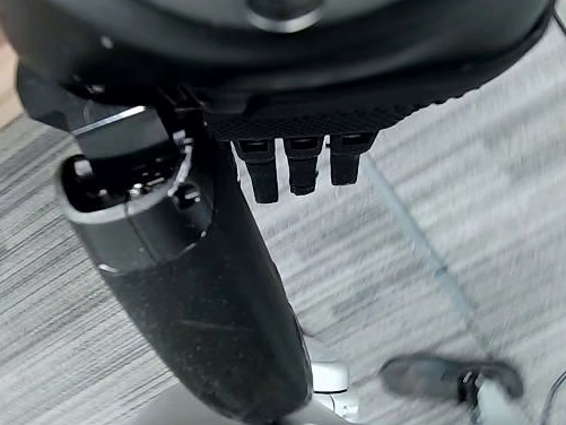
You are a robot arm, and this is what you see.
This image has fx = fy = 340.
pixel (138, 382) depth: 23 in
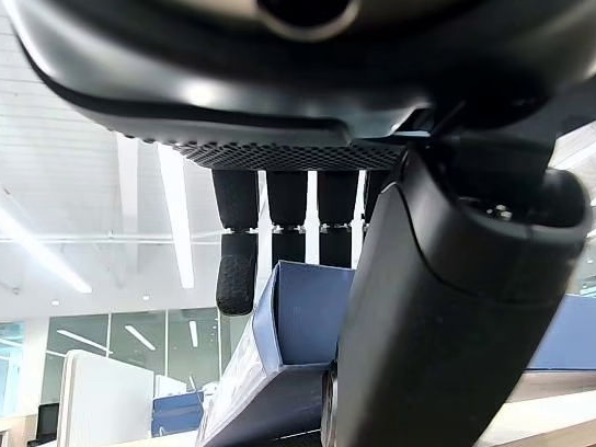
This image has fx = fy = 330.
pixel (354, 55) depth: 2 in
